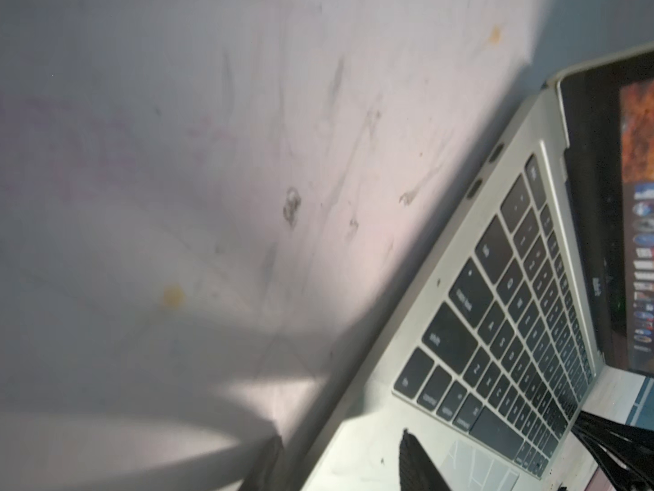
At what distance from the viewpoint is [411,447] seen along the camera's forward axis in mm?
78

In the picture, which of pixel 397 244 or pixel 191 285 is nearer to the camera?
pixel 191 285

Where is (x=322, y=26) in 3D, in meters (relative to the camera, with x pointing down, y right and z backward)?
(-0.046, -0.001, -0.072)

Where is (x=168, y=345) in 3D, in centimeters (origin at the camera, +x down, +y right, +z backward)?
(2.1, -3.5, -6.7)

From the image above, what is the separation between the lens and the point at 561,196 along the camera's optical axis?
13.7cm

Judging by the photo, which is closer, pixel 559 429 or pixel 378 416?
pixel 378 416

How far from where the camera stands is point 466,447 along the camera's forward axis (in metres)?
0.15

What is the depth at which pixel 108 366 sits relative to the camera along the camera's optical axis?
6.3cm

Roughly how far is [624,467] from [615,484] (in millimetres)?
18

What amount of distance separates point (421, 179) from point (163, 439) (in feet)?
0.32

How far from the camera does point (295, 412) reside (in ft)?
0.30

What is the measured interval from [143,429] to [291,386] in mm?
37

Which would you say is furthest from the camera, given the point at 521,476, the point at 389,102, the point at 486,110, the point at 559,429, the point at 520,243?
the point at 559,429

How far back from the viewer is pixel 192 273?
0.07m

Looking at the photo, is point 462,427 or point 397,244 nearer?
point 397,244

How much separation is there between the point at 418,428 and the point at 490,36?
137 mm

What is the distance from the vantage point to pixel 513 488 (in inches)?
8.40

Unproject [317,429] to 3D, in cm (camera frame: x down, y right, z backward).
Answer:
(5.8, -0.3, -9.7)

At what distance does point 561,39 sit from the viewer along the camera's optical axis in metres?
0.12

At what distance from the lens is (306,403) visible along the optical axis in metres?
0.09

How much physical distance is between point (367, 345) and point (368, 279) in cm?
2.3

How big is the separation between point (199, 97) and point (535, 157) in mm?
122

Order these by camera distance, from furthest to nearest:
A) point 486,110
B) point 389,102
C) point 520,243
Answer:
1. point 520,243
2. point 486,110
3. point 389,102
